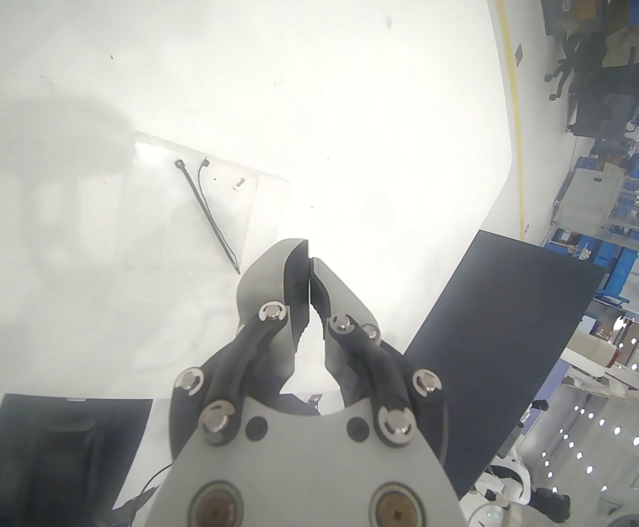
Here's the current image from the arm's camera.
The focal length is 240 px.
Could you estimate how far the surface at <391, 262> is from the camera?
1: 0.178 m
2: 0.366 m
=> 2
Compare the depth of the surface at <270, 74> and the surface at <304, 312>; which is closer to the camera?
1: the surface at <270, 74>
2: the surface at <304, 312>
=> 2
Estimate the depth separation of the surface at <409, 242> relative to the surface at <319, 139>.
1: 1.531 m
2: 0.719 m
3: 0.159 m
4: 0.338 m
=> 3
quick q: the surface at <210, 70> under 0.3 m from the cam?
1: Yes
2: No
=> 1
Distance of the surface at <270, 74> relative to the surface at <409, 242>?
1: 0.068 m
2: 0.614 m
3: 0.294 m
4: 0.141 m
=> 3
